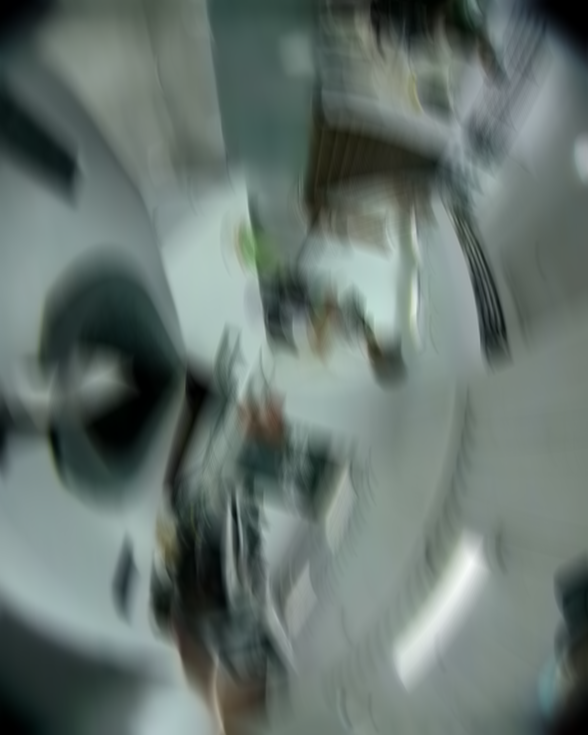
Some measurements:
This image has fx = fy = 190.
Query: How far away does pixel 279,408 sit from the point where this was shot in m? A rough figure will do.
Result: 2.9 m.
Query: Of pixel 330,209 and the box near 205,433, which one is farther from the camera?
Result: Pixel 330,209.
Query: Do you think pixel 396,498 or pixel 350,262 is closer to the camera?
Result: Pixel 396,498.
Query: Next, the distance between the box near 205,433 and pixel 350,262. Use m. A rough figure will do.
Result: 4.4 m.
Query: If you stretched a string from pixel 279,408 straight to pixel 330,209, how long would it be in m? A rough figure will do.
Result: 3.4 m.
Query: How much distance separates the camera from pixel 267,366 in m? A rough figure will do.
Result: 1.2 m.
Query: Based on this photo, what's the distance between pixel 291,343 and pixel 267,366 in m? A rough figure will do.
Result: 0.2 m.
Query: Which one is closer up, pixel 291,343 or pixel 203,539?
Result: Pixel 203,539.
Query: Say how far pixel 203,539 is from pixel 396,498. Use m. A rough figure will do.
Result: 3.2 m.
